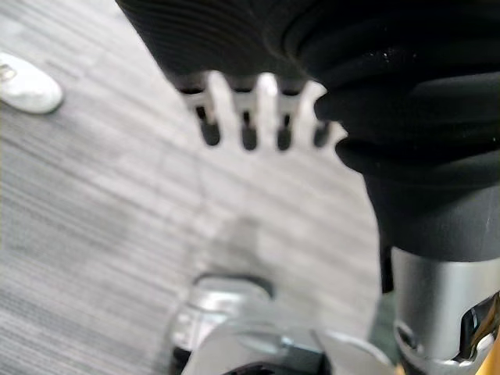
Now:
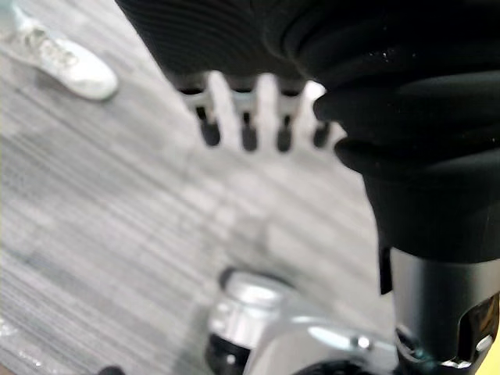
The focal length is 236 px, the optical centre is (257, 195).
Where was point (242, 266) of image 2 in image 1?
[218, 271]
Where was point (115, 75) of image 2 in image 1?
[58, 85]
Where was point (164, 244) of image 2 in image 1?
[132, 259]
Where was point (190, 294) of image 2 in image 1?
[165, 306]
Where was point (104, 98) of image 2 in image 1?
[48, 111]
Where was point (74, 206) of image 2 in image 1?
[27, 230]
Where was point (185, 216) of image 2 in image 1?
[152, 227]
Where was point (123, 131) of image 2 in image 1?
[74, 144]
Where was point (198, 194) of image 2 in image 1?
[163, 203]
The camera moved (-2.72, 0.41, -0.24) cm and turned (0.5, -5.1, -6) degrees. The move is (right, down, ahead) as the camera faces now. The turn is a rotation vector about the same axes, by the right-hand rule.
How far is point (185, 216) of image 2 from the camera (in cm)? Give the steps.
In image 1: (152, 227)
Lens distortion: small
With the camera's turn undone = (152, 227) rotated by (-0.5, 5.1, 6) degrees = (173, 218)
Shift in x = 173 - 185 = -12 px
Pixels from centre = 173 - 257 = -84 px
Depth = (focal length · move right - pixels from centre · move ahead) / shift = (236 · (-2.72) - (-84) · (-0.24)) / (-12) = (-641.92 - 20.16) / (-12) = -662.08 / (-12) = 55.2 cm
